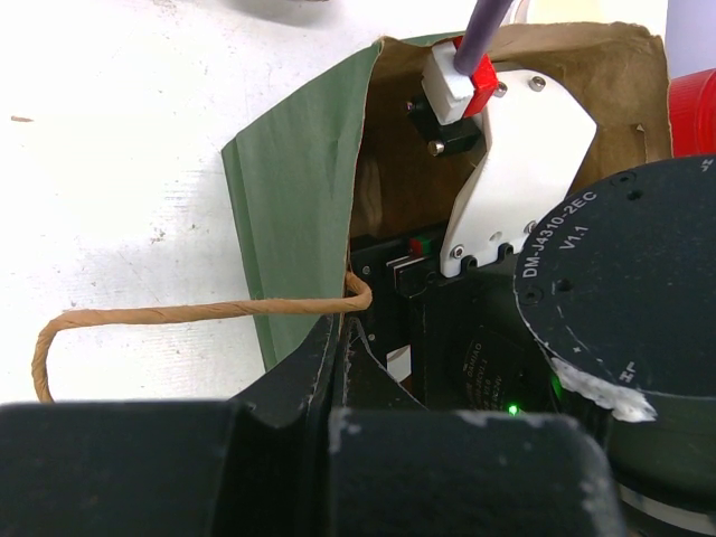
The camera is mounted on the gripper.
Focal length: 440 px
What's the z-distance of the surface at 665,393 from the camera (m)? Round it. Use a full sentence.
The surface at 665,393 sits 0.07 m from the camera.

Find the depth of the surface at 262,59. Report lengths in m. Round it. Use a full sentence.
Measured from the camera, the surface at 262,59 is 0.35 m away.

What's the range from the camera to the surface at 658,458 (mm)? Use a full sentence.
The surface at 658,458 is at a depth of 87 mm.

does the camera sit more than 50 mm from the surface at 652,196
yes

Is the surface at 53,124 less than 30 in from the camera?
yes

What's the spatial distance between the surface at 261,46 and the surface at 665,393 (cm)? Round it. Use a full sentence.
The surface at 261,46 and the surface at 665,393 sit about 37 cm from each other.

